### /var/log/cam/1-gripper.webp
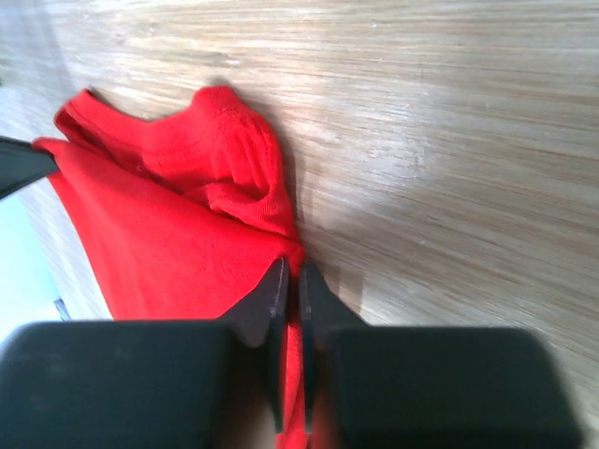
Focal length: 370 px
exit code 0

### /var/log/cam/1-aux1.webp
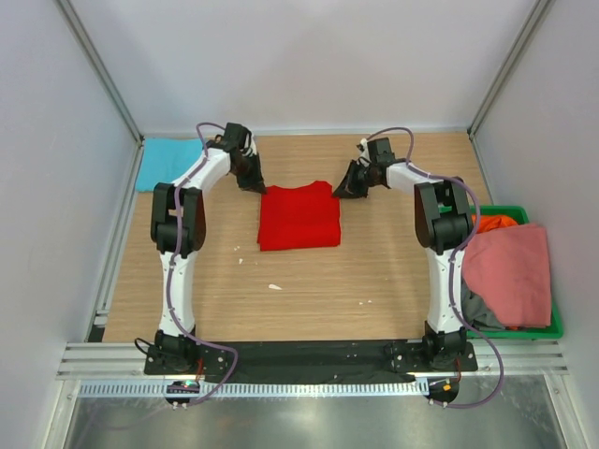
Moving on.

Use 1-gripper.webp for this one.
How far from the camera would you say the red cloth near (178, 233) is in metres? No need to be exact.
Relative to the camera, the red cloth near (178, 233) sits at a depth of 0.18 metres.
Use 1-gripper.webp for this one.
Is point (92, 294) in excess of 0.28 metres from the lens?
Yes.
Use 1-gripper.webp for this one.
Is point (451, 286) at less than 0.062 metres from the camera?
No.
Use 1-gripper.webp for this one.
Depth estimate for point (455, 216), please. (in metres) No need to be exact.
Point (455, 216) appears at a camera distance of 0.11 metres.
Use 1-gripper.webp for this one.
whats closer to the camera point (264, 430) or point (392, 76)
Of point (392, 76) and point (264, 430), the one nearer the lens is point (264, 430).
